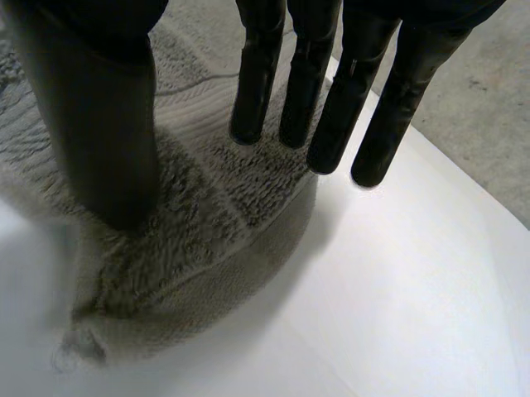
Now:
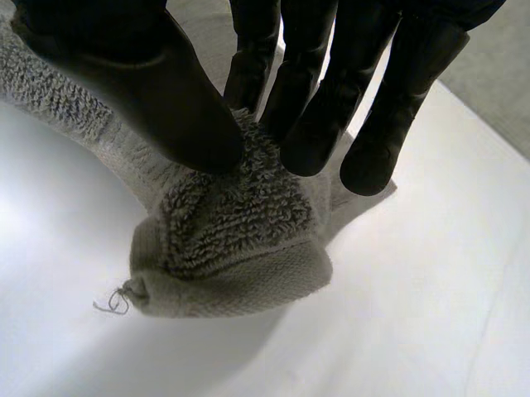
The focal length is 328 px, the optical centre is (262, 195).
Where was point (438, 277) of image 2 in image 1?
[430, 299]
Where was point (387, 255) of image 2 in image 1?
[344, 262]
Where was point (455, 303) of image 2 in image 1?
[467, 347]
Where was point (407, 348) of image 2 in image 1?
out of view
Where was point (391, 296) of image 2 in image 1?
[366, 347]
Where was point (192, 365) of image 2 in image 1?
out of view
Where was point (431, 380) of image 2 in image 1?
out of view
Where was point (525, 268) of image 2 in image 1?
[513, 280]
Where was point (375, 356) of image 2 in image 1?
out of view
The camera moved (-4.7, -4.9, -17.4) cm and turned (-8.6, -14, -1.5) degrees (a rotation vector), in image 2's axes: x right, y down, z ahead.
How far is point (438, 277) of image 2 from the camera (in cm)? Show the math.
Match in image 1: (430, 299)
Lens distortion: small
With the camera's turn undone = (430, 299) rotated by (8.6, 14, 1.5) degrees = (535, 266)
Disparity in x = 535 − 438 = 97 px
Pixels from centre = 535 − 262 = 273 px
Depth = (focal length × move right − pixels from centre × move ahead) ÷ disparity = (328 × (-4.7) − 273 × (-17.4)) ÷ 97 = (-1541.6 − (-4750.2)) ÷ 97 = 3208.6 ÷ 97 = 33.1 cm
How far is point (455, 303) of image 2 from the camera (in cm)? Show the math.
Match in image 1: (467, 347)
Lens distortion: small
With the camera's turn undone = (467, 347) rotated by (8.6, 14, 1.5) degrees = (577, 322)
Disparity in x = 577 − 455 = 122 px
Pixels from centre = 577 − 262 = 315 px
Depth = (focal length × move right − pixels from centre × move ahead) ÷ disparity = (328 × (-4.7) − 315 × (-17.4)) ÷ 122 = (-1541.6 − (-5481)) ÷ 122 = 3939.4 ÷ 122 = 32.3 cm
